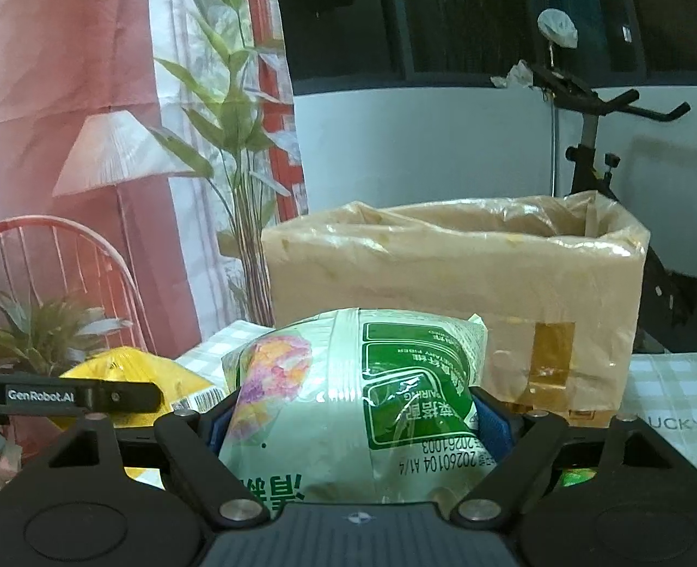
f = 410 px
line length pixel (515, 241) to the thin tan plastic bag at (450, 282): 52 mm
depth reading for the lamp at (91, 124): 506 mm
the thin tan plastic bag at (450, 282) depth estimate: 266 mm
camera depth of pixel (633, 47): 1107 mm
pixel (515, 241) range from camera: 237 mm
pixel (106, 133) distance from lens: 533 mm
